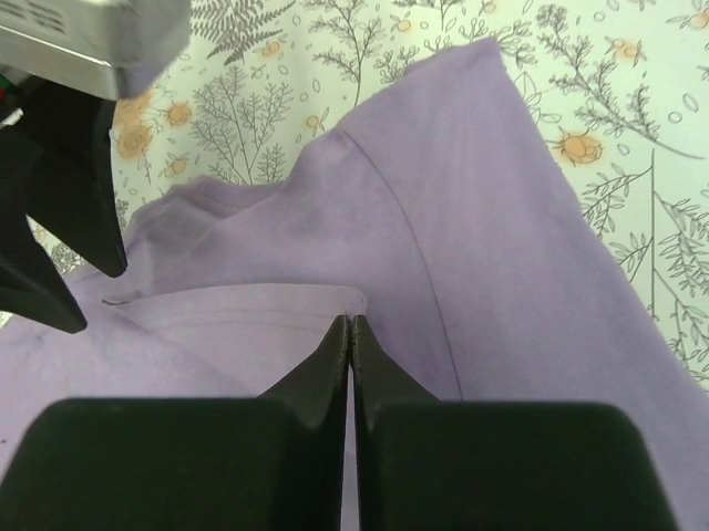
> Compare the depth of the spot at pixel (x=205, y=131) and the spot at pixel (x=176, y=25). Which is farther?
spot at pixel (x=205, y=131)
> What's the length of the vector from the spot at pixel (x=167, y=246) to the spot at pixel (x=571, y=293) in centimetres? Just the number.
22.6
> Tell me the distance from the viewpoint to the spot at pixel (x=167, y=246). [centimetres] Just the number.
26.4
